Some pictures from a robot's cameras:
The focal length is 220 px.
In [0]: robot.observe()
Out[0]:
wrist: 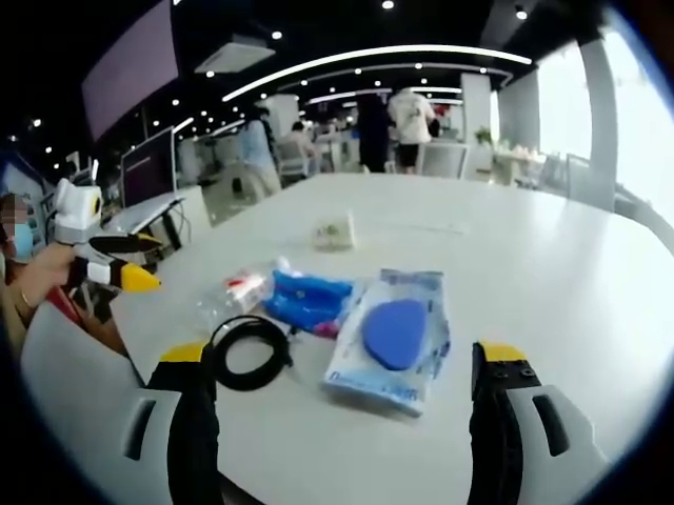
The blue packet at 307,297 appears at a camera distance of 0.31 meters.
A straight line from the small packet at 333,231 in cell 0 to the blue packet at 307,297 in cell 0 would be 0.16 meters long.
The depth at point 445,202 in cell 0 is 0.65 meters.
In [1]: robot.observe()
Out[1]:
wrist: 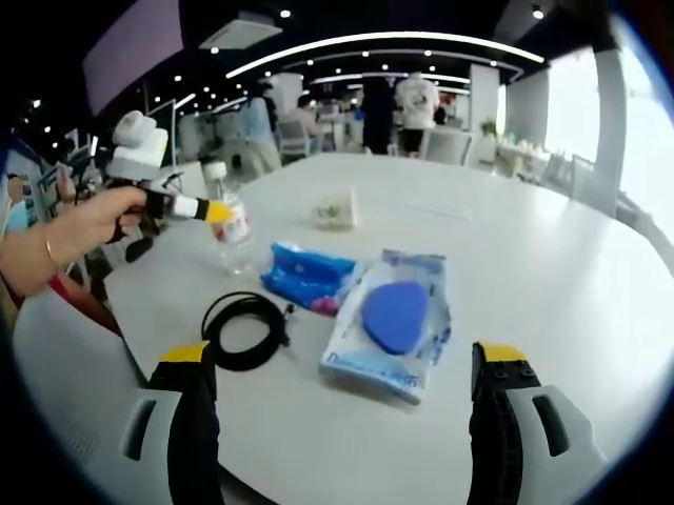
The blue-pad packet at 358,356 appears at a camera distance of 0.20 meters.
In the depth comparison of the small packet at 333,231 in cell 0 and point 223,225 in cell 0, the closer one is the small packet at 333,231 in cell 0.
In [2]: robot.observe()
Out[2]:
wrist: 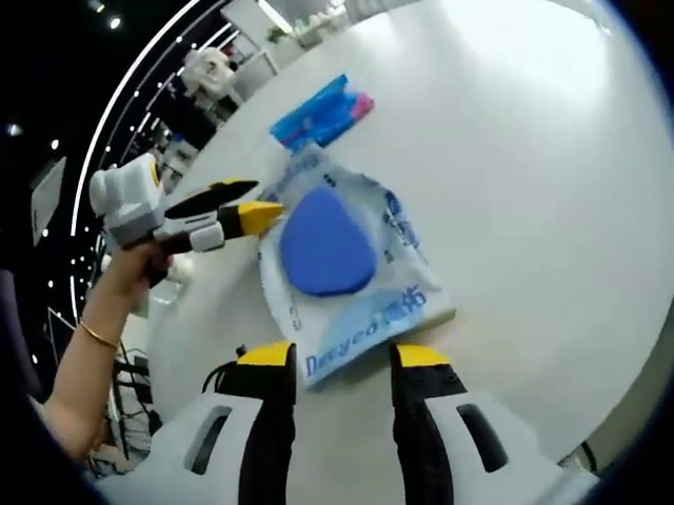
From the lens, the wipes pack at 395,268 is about 0.13 meters away.
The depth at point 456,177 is 0.15 meters.
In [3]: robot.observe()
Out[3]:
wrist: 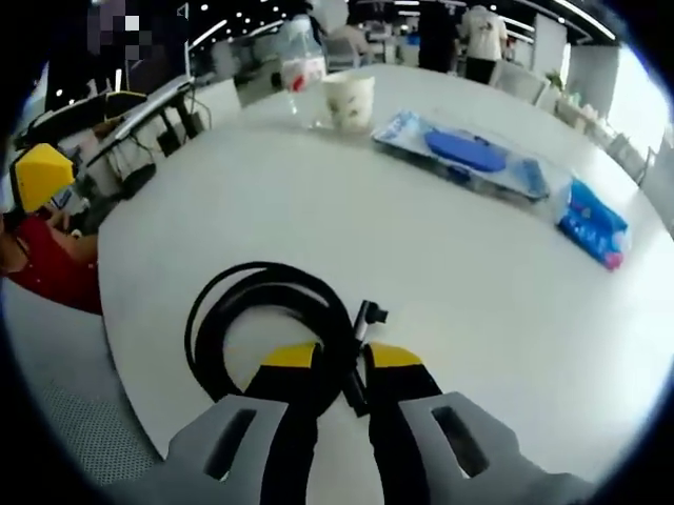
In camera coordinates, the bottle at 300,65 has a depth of 0.22 meters.
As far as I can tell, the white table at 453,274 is 0.14 meters from the camera.
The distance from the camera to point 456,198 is 0.18 meters.
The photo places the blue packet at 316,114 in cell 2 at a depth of 0.25 meters.
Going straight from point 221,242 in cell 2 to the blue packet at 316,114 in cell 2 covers 0.20 meters.
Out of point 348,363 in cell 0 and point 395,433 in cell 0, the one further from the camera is point 348,363 in cell 0.
